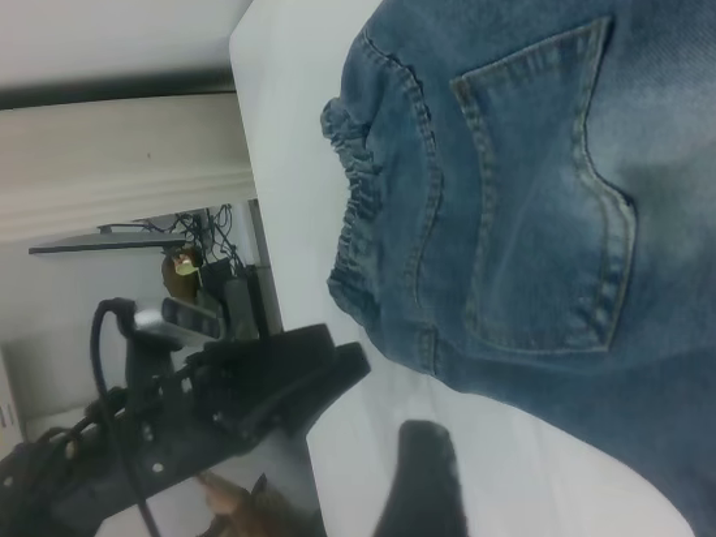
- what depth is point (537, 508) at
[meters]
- 0.452 meters
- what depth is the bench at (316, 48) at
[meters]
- 0.635 meters
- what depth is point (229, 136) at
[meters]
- 0.946 meters
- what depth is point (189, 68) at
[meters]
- 0.942 meters
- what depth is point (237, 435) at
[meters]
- 0.430 meters
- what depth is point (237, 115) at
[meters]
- 0.954 meters
